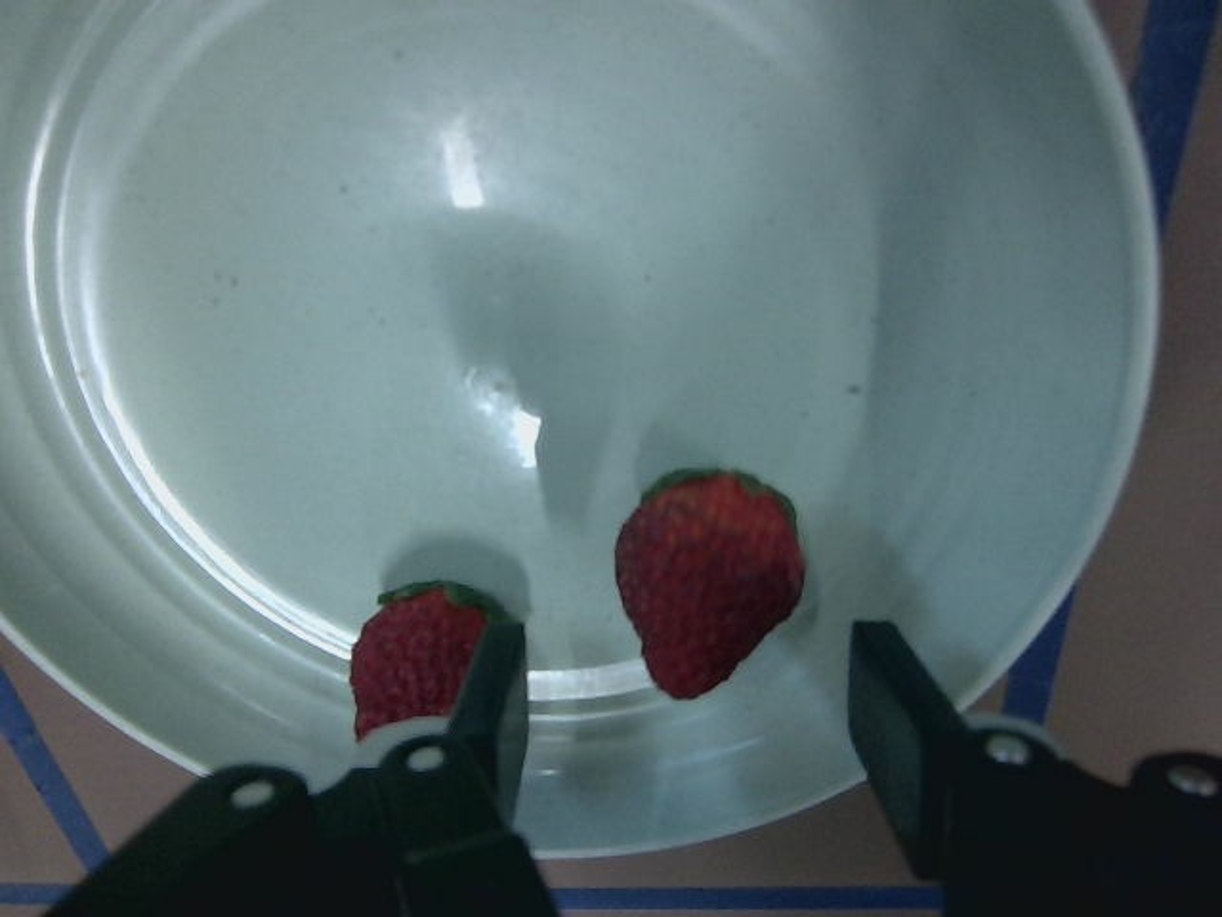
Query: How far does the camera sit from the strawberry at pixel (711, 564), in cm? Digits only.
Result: 15.7
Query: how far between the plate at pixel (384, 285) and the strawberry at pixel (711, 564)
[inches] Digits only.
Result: 2.9
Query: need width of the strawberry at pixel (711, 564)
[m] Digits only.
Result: 0.034
